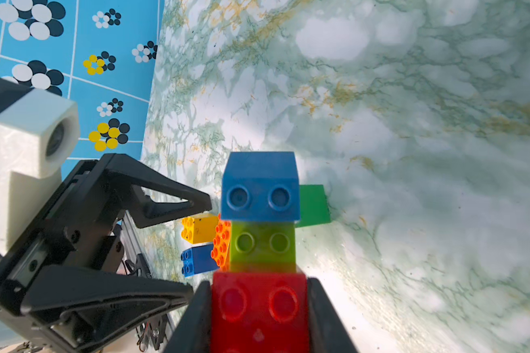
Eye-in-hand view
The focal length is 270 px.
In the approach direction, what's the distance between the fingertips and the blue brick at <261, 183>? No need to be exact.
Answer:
1 in
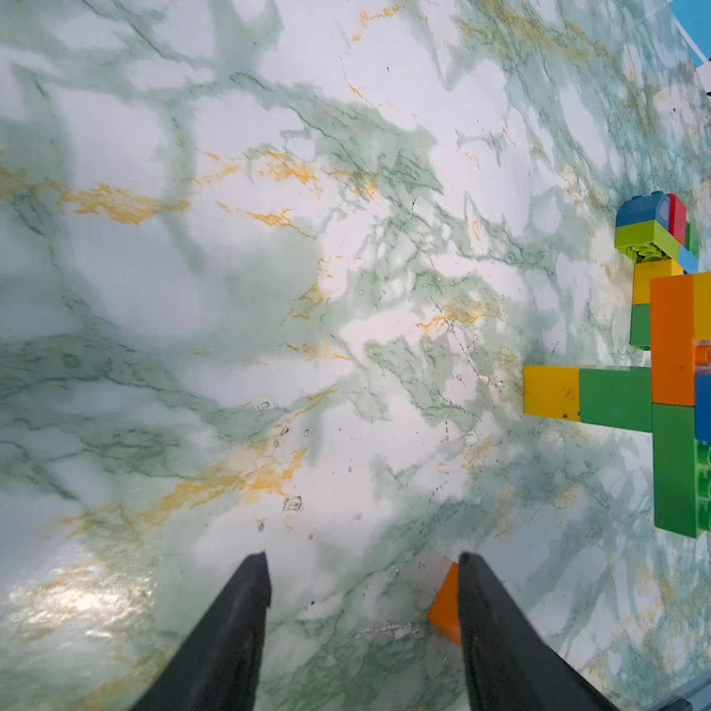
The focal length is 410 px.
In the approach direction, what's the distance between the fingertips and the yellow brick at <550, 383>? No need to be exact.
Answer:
7 in
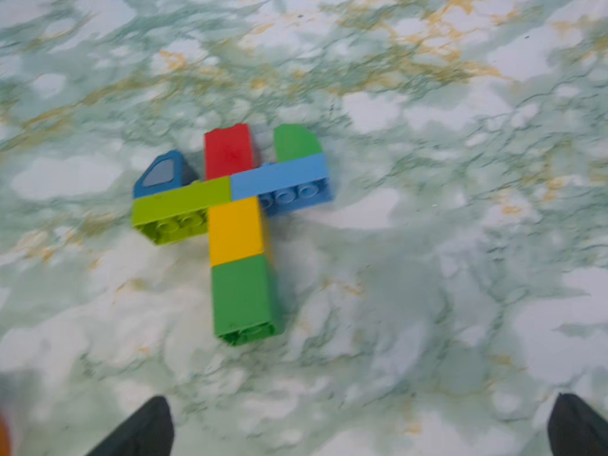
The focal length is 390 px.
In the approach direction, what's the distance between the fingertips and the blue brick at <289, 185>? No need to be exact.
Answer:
6 in
